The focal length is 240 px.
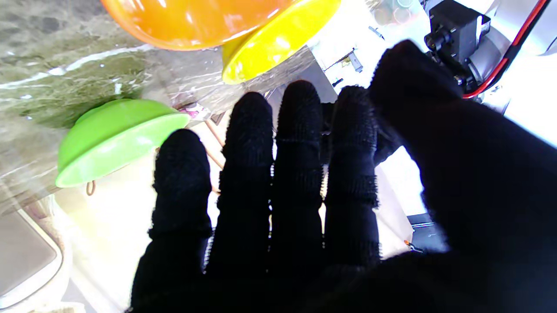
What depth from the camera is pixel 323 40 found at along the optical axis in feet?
1.789

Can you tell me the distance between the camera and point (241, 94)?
23.28 inches

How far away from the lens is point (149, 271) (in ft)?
0.266

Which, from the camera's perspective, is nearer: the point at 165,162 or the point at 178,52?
the point at 165,162

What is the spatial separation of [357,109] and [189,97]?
34.9 cm

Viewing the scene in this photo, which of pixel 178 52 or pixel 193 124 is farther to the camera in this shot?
pixel 193 124

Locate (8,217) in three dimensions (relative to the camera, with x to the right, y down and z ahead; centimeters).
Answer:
(-44.4, 10.4, 38.0)

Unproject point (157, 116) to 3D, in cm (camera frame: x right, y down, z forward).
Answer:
(-12.2, -3.8, 23.8)

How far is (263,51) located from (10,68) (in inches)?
9.16

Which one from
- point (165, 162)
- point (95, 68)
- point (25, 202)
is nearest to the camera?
point (165, 162)

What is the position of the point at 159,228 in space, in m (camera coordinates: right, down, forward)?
(-0.043, 0.027, 0.085)

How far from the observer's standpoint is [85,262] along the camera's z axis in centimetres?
43.9

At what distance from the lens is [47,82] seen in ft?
0.562

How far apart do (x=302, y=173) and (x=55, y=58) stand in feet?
0.605

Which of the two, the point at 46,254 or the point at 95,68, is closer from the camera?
the point at 95,68

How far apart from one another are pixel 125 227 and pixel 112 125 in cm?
39.5

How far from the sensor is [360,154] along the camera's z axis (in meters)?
0.101

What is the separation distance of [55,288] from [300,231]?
52.2 cm

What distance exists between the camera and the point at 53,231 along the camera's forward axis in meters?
0.420

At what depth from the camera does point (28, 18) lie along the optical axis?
12.0 centimetres

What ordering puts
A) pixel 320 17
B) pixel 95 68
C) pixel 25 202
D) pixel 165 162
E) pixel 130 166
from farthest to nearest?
pixel 130 166, pixel 25 202, pixel 320 17, pixel 95 68, pixel 165 162

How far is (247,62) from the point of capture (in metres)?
0.296

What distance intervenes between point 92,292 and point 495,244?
1.917 ft
